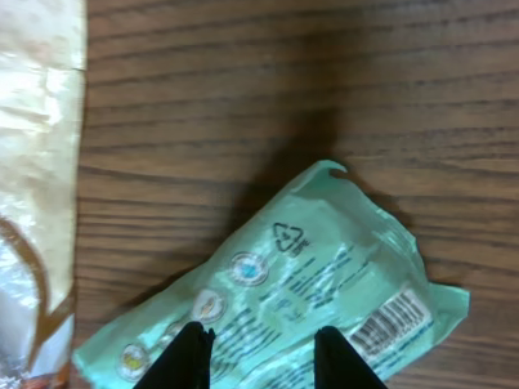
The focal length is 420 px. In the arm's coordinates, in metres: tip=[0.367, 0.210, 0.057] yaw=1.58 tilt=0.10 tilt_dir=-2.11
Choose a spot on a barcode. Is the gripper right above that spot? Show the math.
Barcode: at (402, 314)
Where the gripper would land: (281, 269)
Gap right in the picture ≈ 0.037 m
Gap up in the picture ≈ -0.012 m
Picture right, in the arm's axes = (cos(yaw), sin(yaw)) = (cos(1.58), sin(1.58)) = (-0.009, 1.000)
Picture up, in the arm's axes = (-sin(yaw), cos(yaw)) = (-1.000, -0.009)
Move = gap right · picture right + gap up · picture up = 0.037 · (-0.009, 1.000) + (-0.012) · (-1.000, -0.009) = (0.012, 0.037) m
Goal = tip + move = (0.367, 0.210) + (0.012, 0.037) = (0.379, 0.247) m
Distance to move = √(0.012² + 0.037²) = 0.039 m
Lined up (within 0.02 m)? 0.039 ≥ 0.02, so no
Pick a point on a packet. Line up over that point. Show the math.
Packet: at (317, 267)
Where the gripper would land: (281, 269)
Gap right in the picture ≈ 0.011 m
Gap up in the picture ≈ 0.002 m
Picture right, in the arm's axes = (cos(yaw), sin(yaw)) = (cos(1.58), sin(1.58)) = (-0.009, 1.000)
Picture up, in the arm's axes = (-sin(yaw), cos(yaw)) = (-1.000, -0.009)
Move = gap right · picture right + gap up · picture up = 0.011 · (-0.009, 1.000) + 0.002 · (-1.000, -0.009) = (-0.002, 0.011) m
Goal = tip + move = (0.367, 0.210) + (-0.002, 0.011) = (0.365, 0.221) m
Distance to move = √((-0.002)² + 0.011²) = 0.011 m
Lined up to begin with (within 0.02 m)? 0.011 < 0.02, so yes
